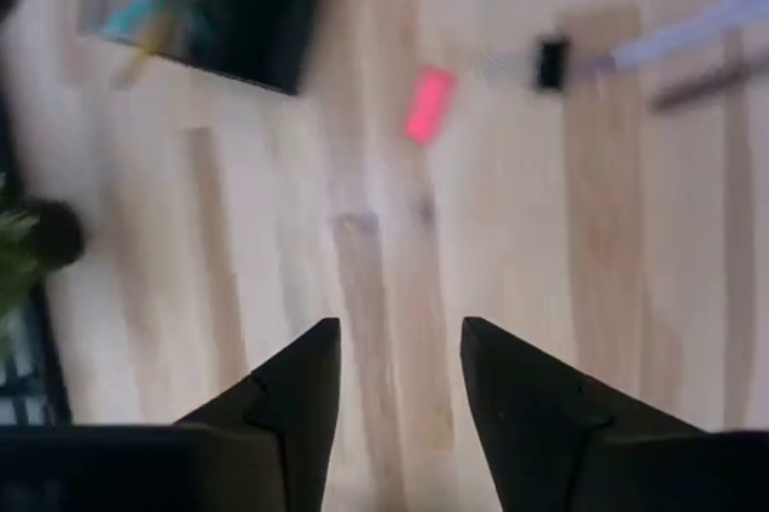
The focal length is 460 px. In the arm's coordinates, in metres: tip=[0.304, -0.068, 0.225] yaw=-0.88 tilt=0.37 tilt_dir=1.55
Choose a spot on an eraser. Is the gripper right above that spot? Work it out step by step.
Eraser: at (436, 80)
Going straight down, the gripper lands at: (470, 253)
Offset right in the picture ≈ -0.025 m
Offset up in the picture ≈ 0.122 m
Picture right, in the arm's axes = (cos(yaw), sin(yaw)) = (cos(-0.88), sin(-0.88)) = (0.637, -0.771)
Picture up, in the arm's axes = (-sin(yaw), cos(yaw)) = (0.771, 0.637)
Move = offset right * picture right + offset up * picture up = -0.025 * (0.637, -0.771) + 0.122 * (0.771, 0.637) = (0.078, 0.097) m
Target = tip + move = (0.304, -0.068) + (0.078, 0.097) = (0.382, 0.029) m
Distance to move = sqrt(0.078^2 + 0.097^2) = 0.124 m
Lined up (within 0.02 m)? 0.124 >= 0.02, so no
